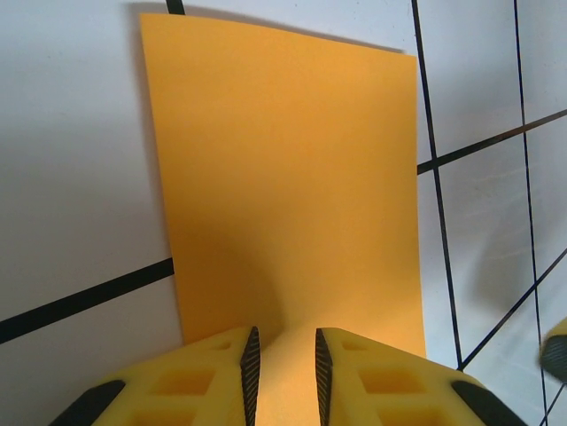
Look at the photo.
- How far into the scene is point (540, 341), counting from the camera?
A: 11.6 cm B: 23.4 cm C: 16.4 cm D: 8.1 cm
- B: 23.4 cm
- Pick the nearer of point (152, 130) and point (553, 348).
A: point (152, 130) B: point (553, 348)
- A: point (152, 130)
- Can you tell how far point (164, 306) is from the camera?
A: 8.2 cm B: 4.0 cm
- A: 8.2 cm
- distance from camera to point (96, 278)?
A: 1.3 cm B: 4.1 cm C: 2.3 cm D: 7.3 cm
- D: 7.3 cm
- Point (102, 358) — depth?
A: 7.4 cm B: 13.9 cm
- A: 7.4 cm
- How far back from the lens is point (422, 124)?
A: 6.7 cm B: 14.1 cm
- B: 14.1 cm
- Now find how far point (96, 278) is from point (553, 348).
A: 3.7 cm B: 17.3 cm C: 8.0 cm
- B: 17.3 cm
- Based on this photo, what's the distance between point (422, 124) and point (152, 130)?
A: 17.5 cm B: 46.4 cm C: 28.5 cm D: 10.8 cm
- D: 10.8 cm
